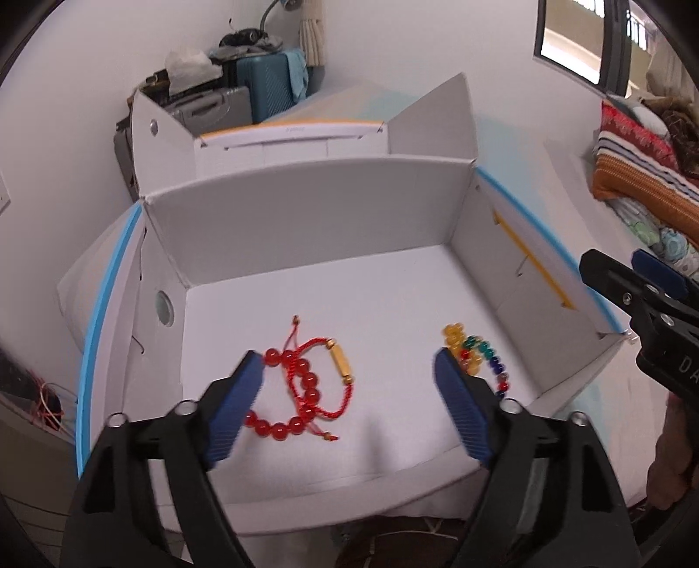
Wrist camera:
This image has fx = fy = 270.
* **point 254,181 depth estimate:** 8 inches
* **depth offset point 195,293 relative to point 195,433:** 8 inches
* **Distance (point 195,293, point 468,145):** 14 inches
